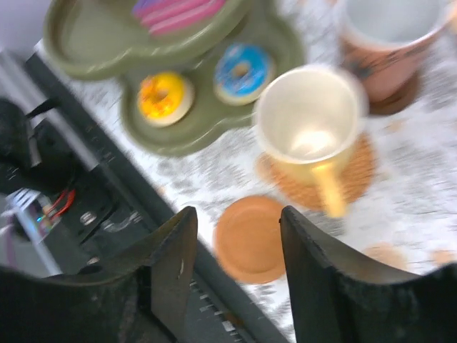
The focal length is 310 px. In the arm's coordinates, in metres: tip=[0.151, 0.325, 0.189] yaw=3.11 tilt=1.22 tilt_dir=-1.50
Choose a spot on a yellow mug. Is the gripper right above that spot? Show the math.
Yellow mug: at (309, 118)
Where the gripper would land: (288, 248)
Gap right in the image ≈ 0.032 m
Gap up in the image ≈ 0.122 m
Image right, in the arm's axes = (cos(yaw), sin(yaw)) = (cos(3.11), sin(3.11)) = (-1.000, 0.032)
Image up, in the arm's axes = (-sin(yaw), cos(yaw)) = (-0.032, -1.000)
Move = gap right × image right + gap up × image up = 0.032 × (-1.000, 0.032) + 0.122 × (-0.032, -1.000) = (-0.036, -0.121) m
New position = tip + move = (0.151, 0.325) + (-0.036, -0.121) = (0.115, 0.204) m
Length of the move = √((-0.036)² + (-0.121)²) = 0.126 m
Lined up (within 0.02 m)? 0.126 ≥ 0.02, so no
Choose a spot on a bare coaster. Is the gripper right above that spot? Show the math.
Bare coaster: at (249, 239)
Where the gripper would land: (288, 248)
Gap right in the image ≈ -0.040 m
Gap up in the image ≈ 0.010 m
Image right, in the arm's axes = (cos(yaw), sin(yaw)) = (cos(3.11), sin(3.11)) = (-1.000, 0.032)
Image up, in the arm's axes = (-sin(yaw), cos(yaw)) = (-0.032, -1.000)
Move = gap right × image right + gap up × image up = -0.040 × (-1.000, 0.032) + 0.010 × (-0.032, -1.000) = (0.040, -0.011) m
New position = tip + move = (0.151, 0.325) + (0.040, -0.011) = (0.191, 0.314) m
Length of the move = √(0.040² + (-0.011)²) = 0.041 m
Lined up (within 0.02 m)? 0.041 ≥ 0.02, so no
